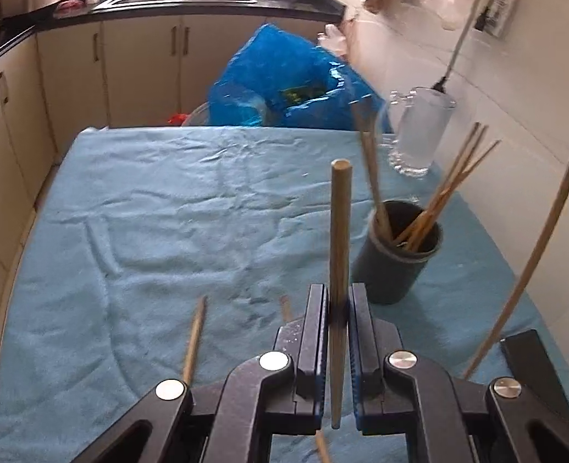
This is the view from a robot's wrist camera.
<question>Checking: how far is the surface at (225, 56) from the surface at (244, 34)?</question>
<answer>12.7 cm</answer>
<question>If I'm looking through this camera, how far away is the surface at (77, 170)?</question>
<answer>47.2 cm</answer>
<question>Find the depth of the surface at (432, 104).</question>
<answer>48.1 cm</answer>
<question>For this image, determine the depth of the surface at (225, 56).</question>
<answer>132.9 cm</answer>
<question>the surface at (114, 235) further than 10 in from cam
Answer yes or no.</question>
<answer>Yes</answer>
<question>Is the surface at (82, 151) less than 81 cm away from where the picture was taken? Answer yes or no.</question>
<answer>Yes</answer>
